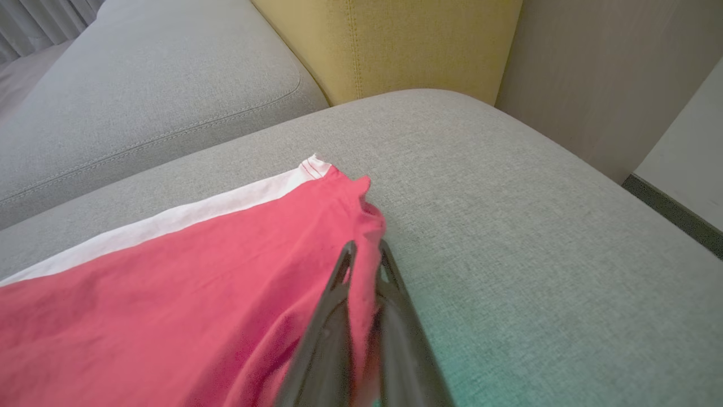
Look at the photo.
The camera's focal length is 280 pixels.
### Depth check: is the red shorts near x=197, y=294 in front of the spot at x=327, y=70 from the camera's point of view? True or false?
true

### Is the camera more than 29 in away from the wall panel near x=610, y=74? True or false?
false

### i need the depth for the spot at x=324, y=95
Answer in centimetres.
47.0 cm

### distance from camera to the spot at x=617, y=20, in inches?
13.1 in

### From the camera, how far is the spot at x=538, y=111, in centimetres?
47.3 cm

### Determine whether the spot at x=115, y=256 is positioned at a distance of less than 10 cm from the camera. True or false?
false

